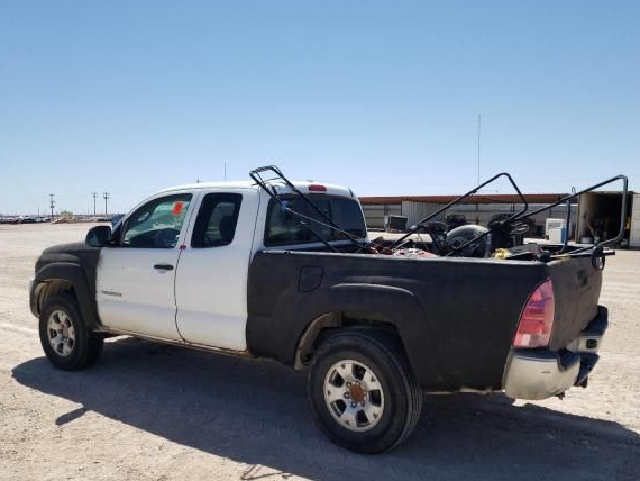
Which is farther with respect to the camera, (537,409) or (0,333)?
(0,333)

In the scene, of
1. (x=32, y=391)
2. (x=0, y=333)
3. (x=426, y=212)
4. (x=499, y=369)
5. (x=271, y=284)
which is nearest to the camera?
(x=499, y=369)

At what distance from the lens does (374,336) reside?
12.7ft

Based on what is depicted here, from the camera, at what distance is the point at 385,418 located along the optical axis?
3754mm

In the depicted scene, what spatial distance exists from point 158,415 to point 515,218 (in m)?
3.51

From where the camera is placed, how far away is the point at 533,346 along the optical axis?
3404mm

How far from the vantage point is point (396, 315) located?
147 inches

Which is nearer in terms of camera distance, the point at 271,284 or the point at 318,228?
the point at 271,284

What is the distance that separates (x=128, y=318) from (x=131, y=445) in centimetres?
158

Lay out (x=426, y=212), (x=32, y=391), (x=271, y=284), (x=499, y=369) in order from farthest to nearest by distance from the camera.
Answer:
(x=426, y=212) → (x=32, y=391) → (x=271, y=284) → (x=499, y=369)

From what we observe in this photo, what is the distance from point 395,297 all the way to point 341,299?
41 cm

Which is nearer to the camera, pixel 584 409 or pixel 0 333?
pixel 584 409

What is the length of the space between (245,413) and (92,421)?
3.97 feet

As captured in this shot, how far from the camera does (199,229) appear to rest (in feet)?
16.4

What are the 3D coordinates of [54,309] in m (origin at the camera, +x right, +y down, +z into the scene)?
(-2.79, 0.73, 5.90)

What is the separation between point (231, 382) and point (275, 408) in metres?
0.86

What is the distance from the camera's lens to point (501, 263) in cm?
346

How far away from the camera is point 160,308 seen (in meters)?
5.10

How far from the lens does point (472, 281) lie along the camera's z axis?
11.5 ft

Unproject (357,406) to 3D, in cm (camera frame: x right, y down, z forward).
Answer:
(27, 117, 393)

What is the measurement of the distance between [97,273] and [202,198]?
4.84 ft

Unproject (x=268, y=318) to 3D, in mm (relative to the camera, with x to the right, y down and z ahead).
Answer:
(-399, 611, 4366)

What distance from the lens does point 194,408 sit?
478cm
